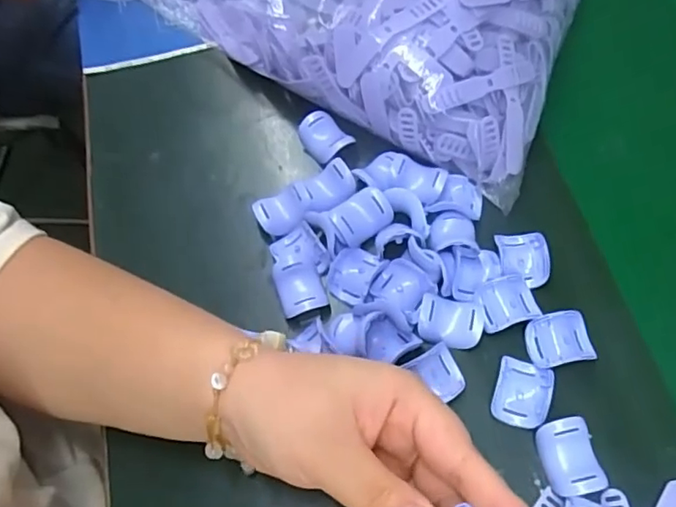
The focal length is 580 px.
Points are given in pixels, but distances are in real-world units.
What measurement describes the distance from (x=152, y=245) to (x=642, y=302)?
0.59 meters

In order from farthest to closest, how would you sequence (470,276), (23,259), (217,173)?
(217,173), (470,276), (23,259)

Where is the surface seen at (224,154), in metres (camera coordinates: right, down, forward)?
(-0.086, -0.075, 0.441)

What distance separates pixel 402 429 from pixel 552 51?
329 millimetres

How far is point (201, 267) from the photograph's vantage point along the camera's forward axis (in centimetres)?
40.2

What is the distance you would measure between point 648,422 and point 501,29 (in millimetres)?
279

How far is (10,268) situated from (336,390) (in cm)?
20.0

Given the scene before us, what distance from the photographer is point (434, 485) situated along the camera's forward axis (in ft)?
0.80

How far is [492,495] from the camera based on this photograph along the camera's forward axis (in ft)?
0.73

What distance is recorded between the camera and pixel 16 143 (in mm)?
901

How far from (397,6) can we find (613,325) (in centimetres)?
25.3

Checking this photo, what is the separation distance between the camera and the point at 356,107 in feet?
1.36

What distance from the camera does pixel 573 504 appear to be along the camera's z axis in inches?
12.30

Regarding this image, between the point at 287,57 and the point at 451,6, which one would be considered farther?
the point at 287,57

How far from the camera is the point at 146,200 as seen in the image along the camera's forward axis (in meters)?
0.43

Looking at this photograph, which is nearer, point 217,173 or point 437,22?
point 437,22

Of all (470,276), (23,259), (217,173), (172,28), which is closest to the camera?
(23,259)

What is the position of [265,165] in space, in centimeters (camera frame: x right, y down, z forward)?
(-5.3, -6.5, 43.3)

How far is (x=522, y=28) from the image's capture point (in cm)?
41.7

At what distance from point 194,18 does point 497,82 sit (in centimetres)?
27.3

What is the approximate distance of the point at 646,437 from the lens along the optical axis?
13.26 inches

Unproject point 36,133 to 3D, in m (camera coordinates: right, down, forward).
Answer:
(-0.450, -0.179, 0.882)
